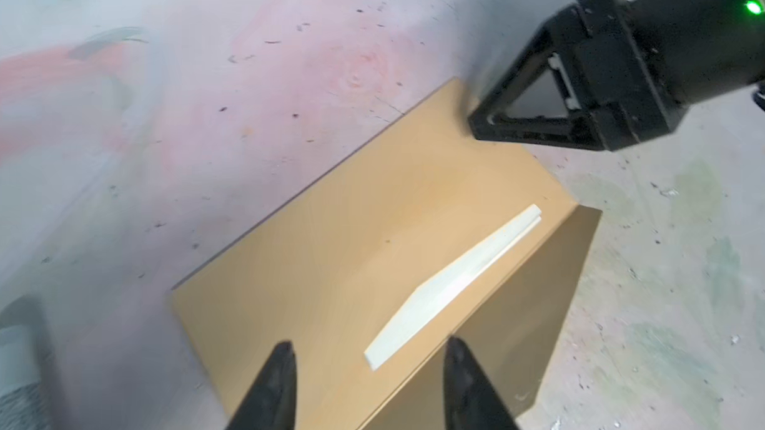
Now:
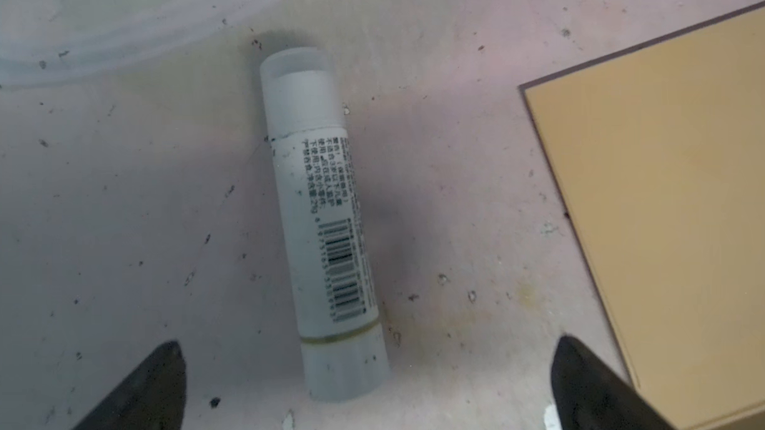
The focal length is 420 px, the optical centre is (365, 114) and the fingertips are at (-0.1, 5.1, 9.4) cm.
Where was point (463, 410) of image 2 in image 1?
out of view
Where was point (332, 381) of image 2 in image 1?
out of view
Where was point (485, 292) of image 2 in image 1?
out of view
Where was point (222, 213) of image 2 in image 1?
out of view
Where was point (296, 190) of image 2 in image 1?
out of view
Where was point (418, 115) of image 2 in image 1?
[101, 339]
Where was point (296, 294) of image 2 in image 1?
out of view
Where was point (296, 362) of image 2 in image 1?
out of view
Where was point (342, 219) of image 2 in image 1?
out of view
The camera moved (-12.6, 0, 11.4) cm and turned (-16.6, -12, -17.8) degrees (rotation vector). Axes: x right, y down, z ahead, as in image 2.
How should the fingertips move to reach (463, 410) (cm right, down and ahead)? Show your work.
In image 1: out of view, so can't triangulate
Depth ≈ 13.6 cm
Right of the camera ≈ 3.2 cm
Down from the camera ≈ 8.9 cm
Offset = (right, down, depth) - fingertips = (3.2, 8.9, 13.6) - (-0.1, 5.1, 9.4) = (3.3, 3.8, 4.2) cm
Would closing now pinch that exact spot? no
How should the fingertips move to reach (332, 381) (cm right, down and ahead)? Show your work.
In image 1: out of view, so can't triangulate
Depth ≈ 11.7 cm
Right of the camera ≈ -0.9 cm
Down from the camera ≈ 6.9 cm
Offset = (right, down, depth) - fingertips = (-0.9, 6.9, 11.7) - (-0.1, 5.1, 9.4) = (-0.8, 1.8, 2.3) cm
Would closing now pinch that exact spot? no
